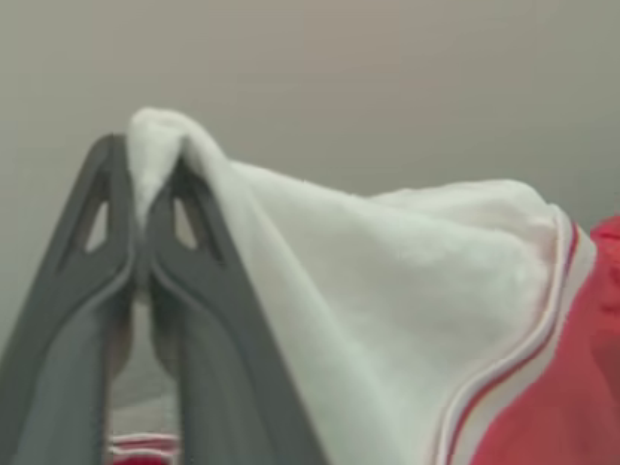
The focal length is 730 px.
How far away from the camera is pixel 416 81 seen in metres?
0.56

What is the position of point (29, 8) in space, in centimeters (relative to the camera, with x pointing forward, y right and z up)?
(39.9, -16.4, 13.3)

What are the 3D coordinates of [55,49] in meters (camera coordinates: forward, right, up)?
(0.421, -0.153, 0.112)

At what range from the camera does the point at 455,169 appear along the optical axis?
0.63 metres

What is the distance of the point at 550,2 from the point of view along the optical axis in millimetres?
578

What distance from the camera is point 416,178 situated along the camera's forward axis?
24.38 inches

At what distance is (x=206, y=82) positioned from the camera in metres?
0.48

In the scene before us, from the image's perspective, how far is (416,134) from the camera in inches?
23.36

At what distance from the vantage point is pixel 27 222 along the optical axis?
0.48 m

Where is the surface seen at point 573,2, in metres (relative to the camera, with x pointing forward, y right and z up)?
(0.588, 0.195, 0.175)

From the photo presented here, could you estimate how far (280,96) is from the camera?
0.52 metres

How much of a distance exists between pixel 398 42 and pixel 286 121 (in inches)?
3.82

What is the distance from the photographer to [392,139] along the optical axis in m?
0.58
